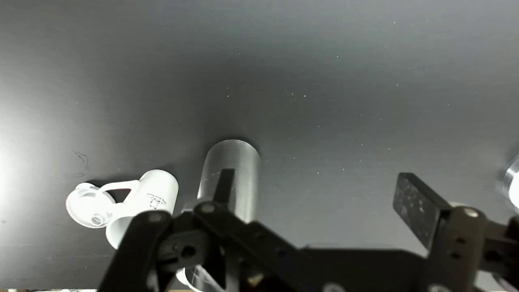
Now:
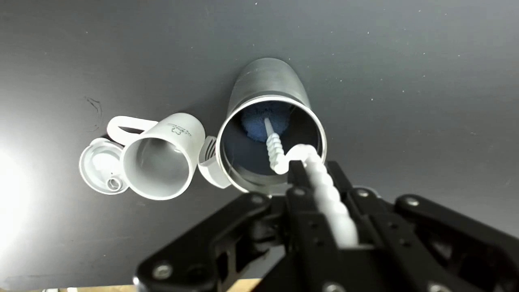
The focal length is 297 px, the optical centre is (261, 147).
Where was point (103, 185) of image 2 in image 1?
[87, 219]
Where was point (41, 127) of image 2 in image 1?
[32, 170]
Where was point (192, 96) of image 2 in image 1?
[169, 158]
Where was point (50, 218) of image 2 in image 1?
[38, 238]
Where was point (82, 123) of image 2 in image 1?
[69, 170]
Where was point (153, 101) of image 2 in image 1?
[135, 159]
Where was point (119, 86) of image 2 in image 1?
[104, 145]
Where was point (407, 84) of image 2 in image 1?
[348, 165]
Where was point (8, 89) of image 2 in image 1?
[2, 139]
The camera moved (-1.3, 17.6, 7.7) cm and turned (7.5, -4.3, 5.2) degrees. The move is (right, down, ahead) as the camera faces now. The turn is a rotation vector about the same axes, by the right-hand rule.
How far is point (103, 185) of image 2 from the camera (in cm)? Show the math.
In image 1: (87, 219)
Lens distortion: small
Without the rotation = (87, 219) rotated by (-7.5, 4.3, -5.2) degrees = (118, 273)
Parallax in y = 273 - 185 = 88 px
Pixels from centre = 273 - 147 = 126 px
Depth = (focal length × move down - pixels from centre × move ahead) / parallax = (297 × 17.6 - 126 × 7.7) / 88 = (5227.2 - 970.2) / 88 = 4257 / 88 = 48.4 cm
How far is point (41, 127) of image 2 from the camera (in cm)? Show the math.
In image 1: (32, 170)
Lens distortion: small
Without the rotation = (32, 170) rotated by (-7.5, 4.3, -5.2) degrees = (66, 227)
Parallax in y = 227 - 127 = 100 px
Pixels from centre = 227 - 147 = 80 px
Depth = (focal length × move down - pixels from centre × move ahead) / parallax = (297 × 17.6 - 80 × 7.7) / 100 = (5227.2 - 616) / 100 = 4611.2 / 100 = 46.1 cm
